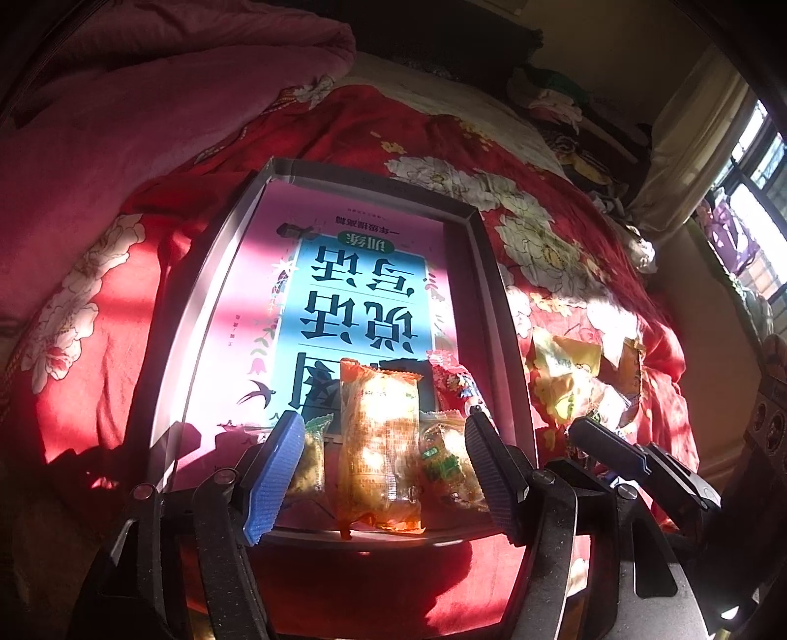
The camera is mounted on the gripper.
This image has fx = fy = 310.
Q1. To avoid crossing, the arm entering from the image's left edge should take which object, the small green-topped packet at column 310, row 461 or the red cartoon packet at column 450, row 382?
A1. the small green-topped packet

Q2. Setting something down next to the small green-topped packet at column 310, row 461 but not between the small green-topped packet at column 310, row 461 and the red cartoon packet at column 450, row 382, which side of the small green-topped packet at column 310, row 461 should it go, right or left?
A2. left

